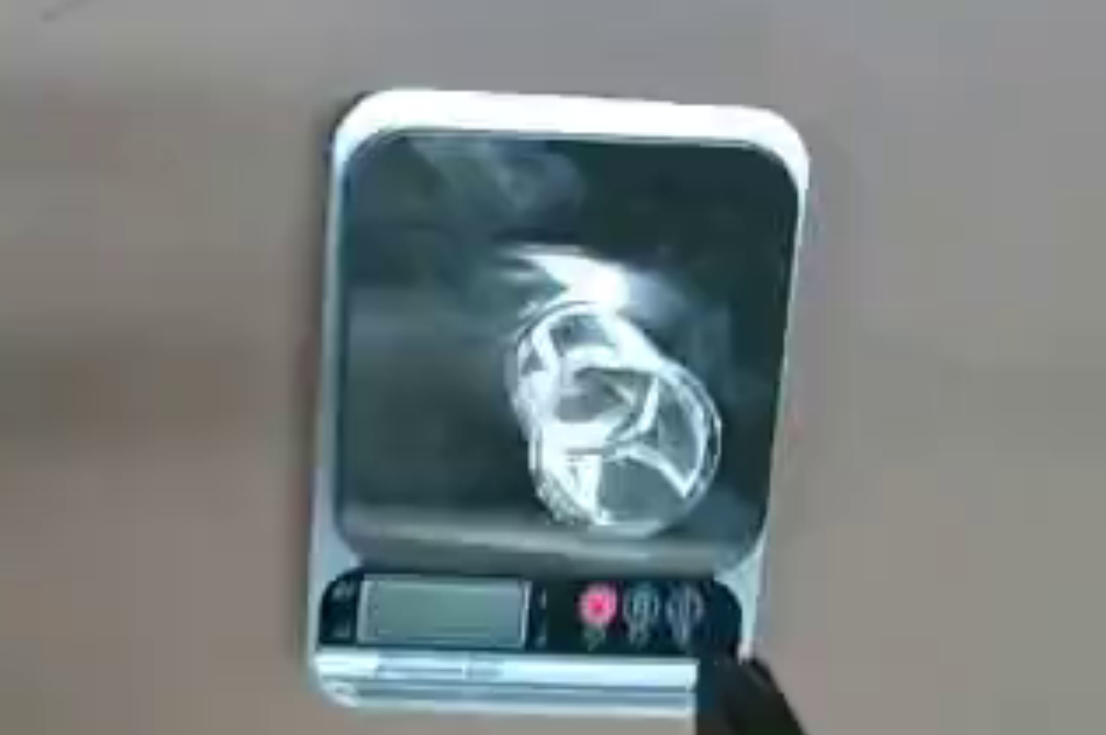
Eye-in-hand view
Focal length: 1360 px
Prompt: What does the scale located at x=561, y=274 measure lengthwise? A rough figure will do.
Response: Maybe 8 in.

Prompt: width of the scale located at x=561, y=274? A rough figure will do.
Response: 6 in or so.

